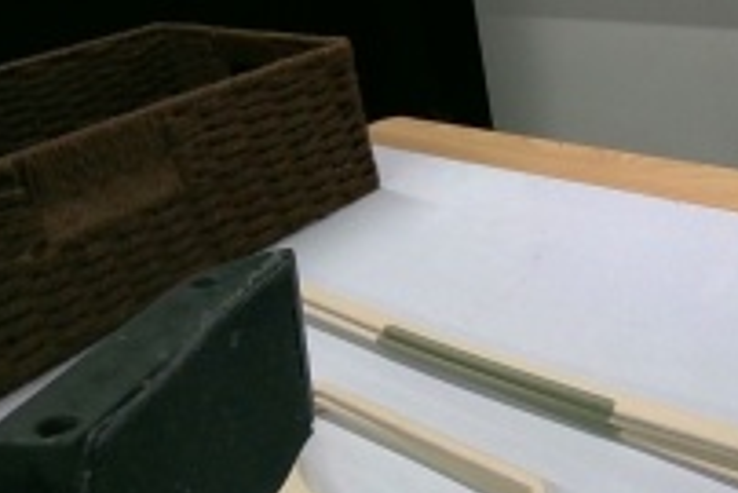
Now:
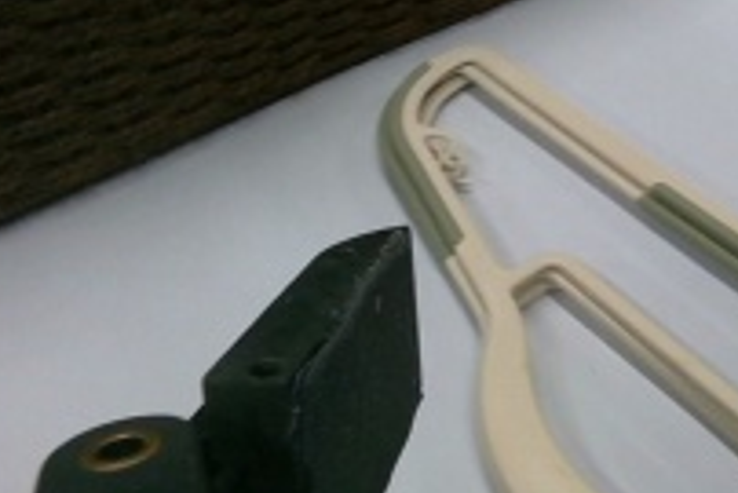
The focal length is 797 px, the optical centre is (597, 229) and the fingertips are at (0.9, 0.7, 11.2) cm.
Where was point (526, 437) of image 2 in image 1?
out of view
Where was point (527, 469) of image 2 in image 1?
out of view
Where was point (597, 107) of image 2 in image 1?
[350, 290]
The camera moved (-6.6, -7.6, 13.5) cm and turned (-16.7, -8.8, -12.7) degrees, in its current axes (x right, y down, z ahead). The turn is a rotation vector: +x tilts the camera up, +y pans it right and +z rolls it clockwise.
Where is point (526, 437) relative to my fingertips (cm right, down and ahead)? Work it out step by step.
Match in image 1: out of view, so can't triangulate
Depth ≈ 23.5 cm
Right of the camera = (x − centre x) × depth ÷ focal length = (526 − 597) × 23.5 ÷ 797 = -2.1 cm
Down from the camera = (y − centre y) × depth ÷ focal length = (437 − 229) × 23.5 ÷ 797 = 6.1 cm
Offset = (right, down, depth) − fingertips = (-2.1, 6.1, 23.5) − (0.9, 0.7, 11.2) = (-3.0, 5.4, 12.3) cm
Between the fingers? no
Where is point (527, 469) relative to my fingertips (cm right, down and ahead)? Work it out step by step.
Match in image 1: out of view, so can't triangulate
Depth ≈ 22.7 cm
Right of the camera = (x − centre x) × depth ÷ focal length = (527 − 597) × 22.7 ÷ 797 = -2.0 cm
Down from the camera = (y − centre y) × depth ÷ focal length = (469 − 229) × 22.7 ÷ 797 = 6.8 cm
Offset = (right, down, depth) − fingertips = (-2.0, 6.8, 22.7) − (0.9, 0.7, 11.2) = (-2.9, 6.1, 11.5) cm
Between the fingers? no
